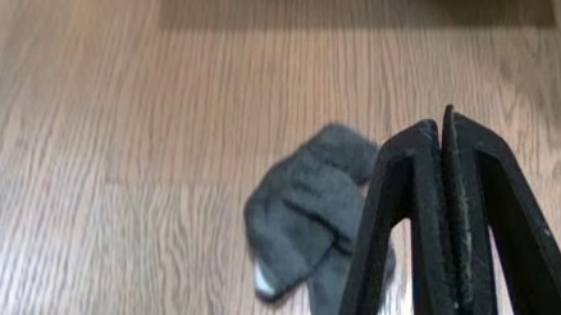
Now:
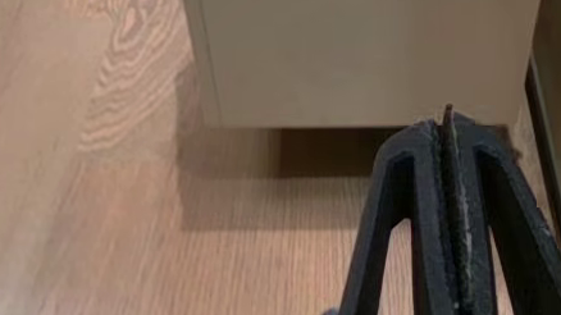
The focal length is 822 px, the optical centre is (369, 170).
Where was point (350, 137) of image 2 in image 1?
out of view
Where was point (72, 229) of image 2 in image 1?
[34, 29]
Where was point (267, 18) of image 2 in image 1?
out of view
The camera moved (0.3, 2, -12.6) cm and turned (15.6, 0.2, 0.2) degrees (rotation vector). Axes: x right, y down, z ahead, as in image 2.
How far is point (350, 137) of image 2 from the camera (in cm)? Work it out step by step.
Match in image 1: out of view, so can't triangulate
Depth: about 114.8 cm
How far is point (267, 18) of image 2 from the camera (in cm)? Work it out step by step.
Match in image 1: out of view, so can't triangulate
Depth: about 87.6 cm
